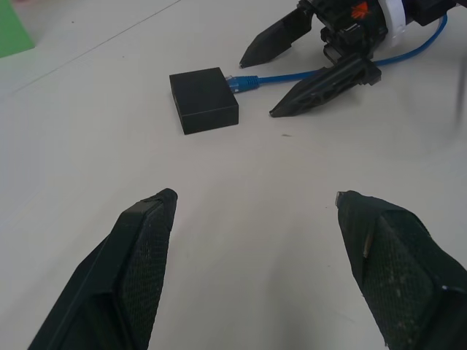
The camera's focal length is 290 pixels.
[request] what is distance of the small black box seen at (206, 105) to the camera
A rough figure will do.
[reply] About 21 centimeters.
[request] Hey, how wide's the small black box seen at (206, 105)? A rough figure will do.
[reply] About 4 centimeters.
